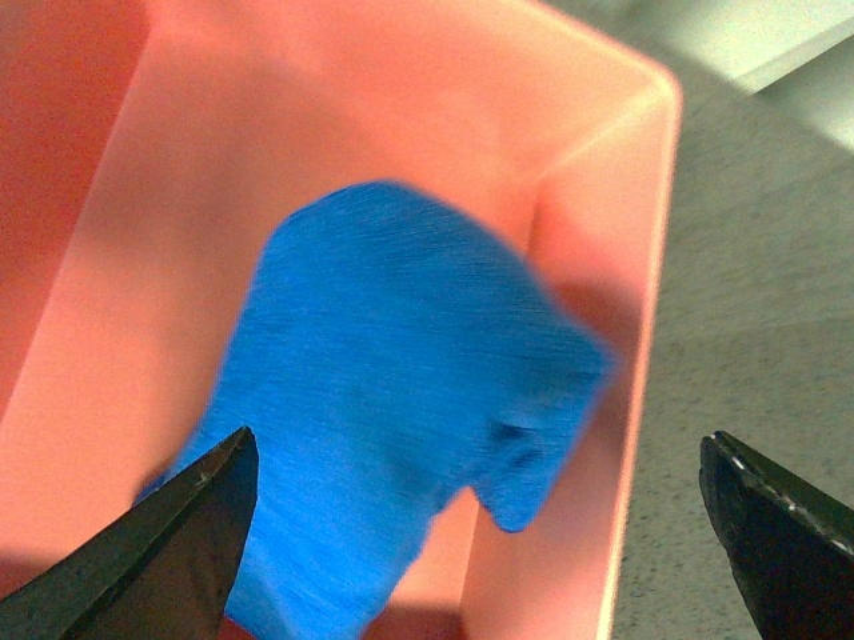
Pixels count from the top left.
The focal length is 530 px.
**How far left or right, up or down, and forward or back must the fingertips move to reach the salmon-pink bin @ <170, 126>?
Options: right 13.6 cm, down 2.5 cm, forward 20.0 cm | left 13.6 cm, down 2.5 cm, forward 20.0 cm | left 13.6 cm, up 2.5 cm, forward 20.0 cm | right 13.6 cm, up 2.5 cm, forward 20.0 cm**
left 13.6 cm, up 2.5 cm, forward 20.0 cm

**Is the bright blue towel @ <402, 367> positioned to the left or right of the gripper in this frame?
Options: right | left**
left

**What is the projected distance from the fingertips to the bright blue towel @ <402, 367> along the approach direction?
Options: 8.1 cm | 15.8 cm**
8.1 cm

